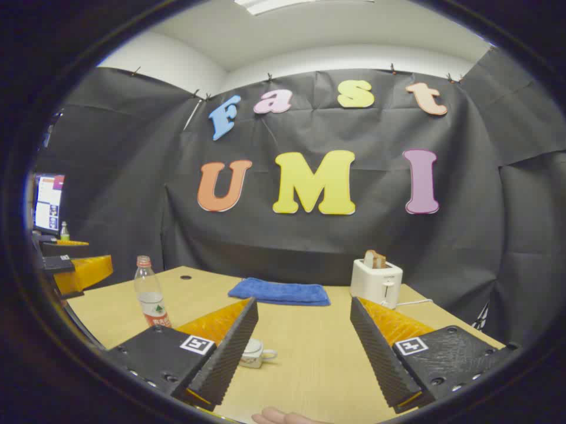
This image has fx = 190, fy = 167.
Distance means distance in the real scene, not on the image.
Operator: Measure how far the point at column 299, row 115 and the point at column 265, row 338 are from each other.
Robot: 42.0 in
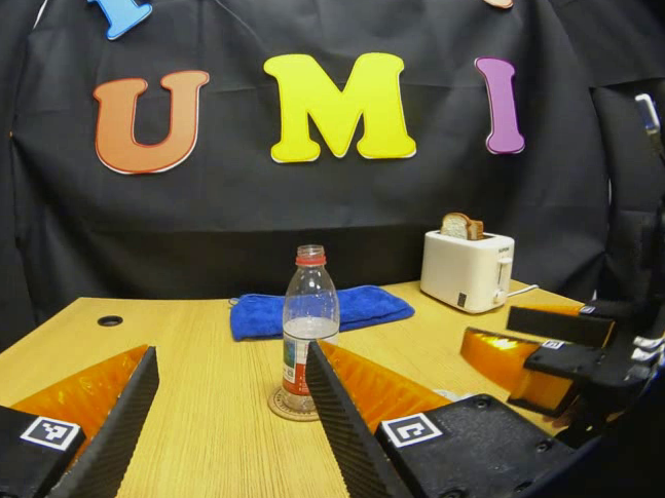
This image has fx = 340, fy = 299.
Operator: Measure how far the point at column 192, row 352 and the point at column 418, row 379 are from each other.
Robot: 13.1 in
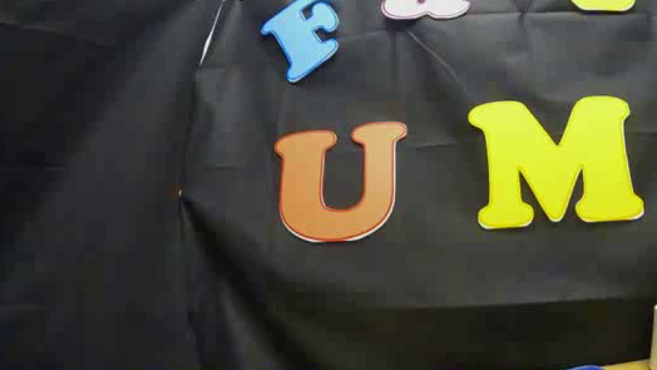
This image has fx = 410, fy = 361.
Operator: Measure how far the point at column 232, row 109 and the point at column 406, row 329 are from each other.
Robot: 28.0 in
